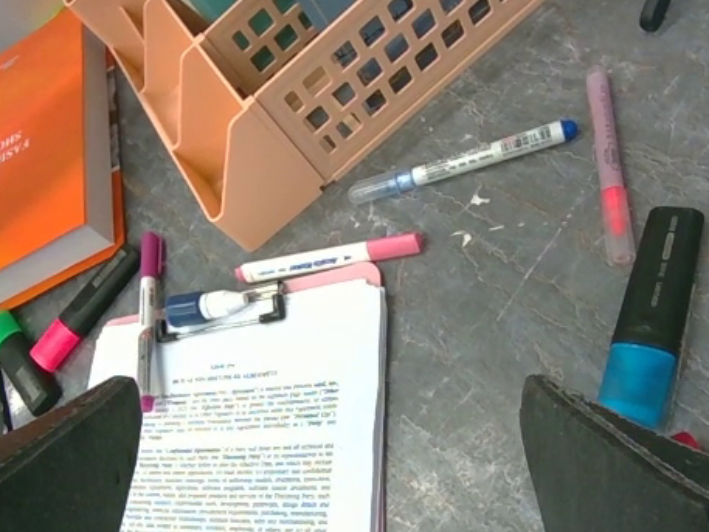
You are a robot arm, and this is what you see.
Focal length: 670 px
To slide the book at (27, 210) to the horizontal centre of the photo, which way should it move, left or right?
Right
Suppose I mirror this picture across its horizontal axis. Would the book then appear on the right or left?
Left
